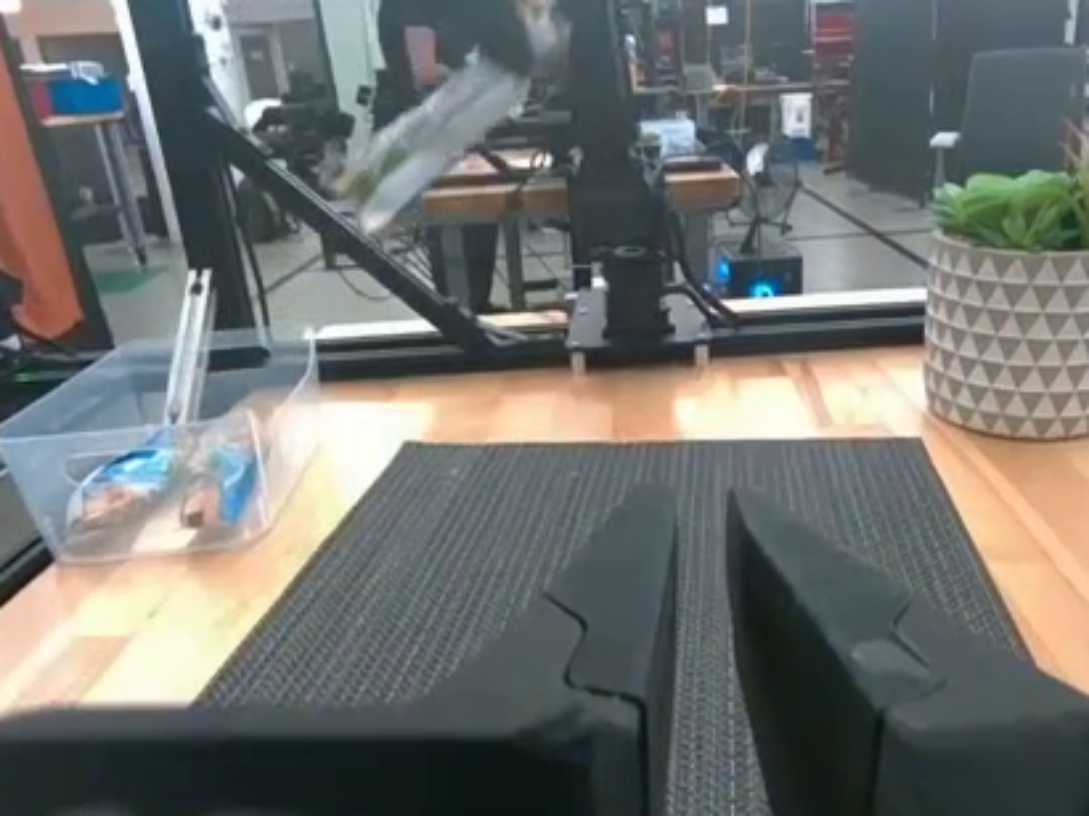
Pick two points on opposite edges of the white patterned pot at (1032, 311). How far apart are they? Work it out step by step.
Physical size ≈ 12.1 cm
Edges: (1027, 438), (1035, 253)
Size in pixels = √((1035 − 1027)² + (438 − 253)²) = 185 px
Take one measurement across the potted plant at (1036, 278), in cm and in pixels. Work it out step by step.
Physical size ≈ 17.2 cm
Edges: (1019, 435), (1048, 172)
Size in pixels = √((1048 − 1019)² + (435 − 172)²) = 265 px
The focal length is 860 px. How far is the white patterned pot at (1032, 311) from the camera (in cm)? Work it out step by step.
Depth = focal length × physical size / size in pixels = 860 × 12.1 / 185 = 56.2 cm
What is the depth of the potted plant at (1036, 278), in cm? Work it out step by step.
Depth = focal length × physical size / size in pixels = 860 × 17.2 / 265 = 55.8 cm
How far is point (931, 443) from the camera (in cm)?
57.1
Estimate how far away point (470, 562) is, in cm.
46.6
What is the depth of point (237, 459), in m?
0.490
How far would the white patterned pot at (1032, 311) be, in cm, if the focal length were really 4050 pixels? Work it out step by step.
Depth = focal length × physical size / size in pixels = 4050 × 12.1 / 185 = 264.9 cm
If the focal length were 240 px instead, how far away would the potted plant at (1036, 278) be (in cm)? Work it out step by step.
Depth = focal length × physical size / size in pixels = 240 × 17.2 / 265 = 15.6 cm
